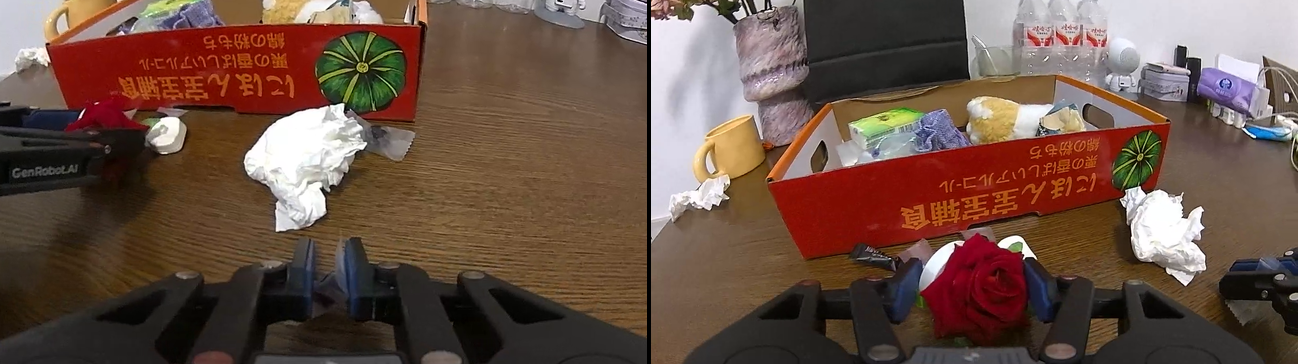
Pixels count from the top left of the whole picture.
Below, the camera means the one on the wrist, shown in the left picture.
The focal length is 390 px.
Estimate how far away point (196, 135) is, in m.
0.272
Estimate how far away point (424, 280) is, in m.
0.088
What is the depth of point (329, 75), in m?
0.257
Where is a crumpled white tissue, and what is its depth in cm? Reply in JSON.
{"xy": [307, 157], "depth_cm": 19.2}
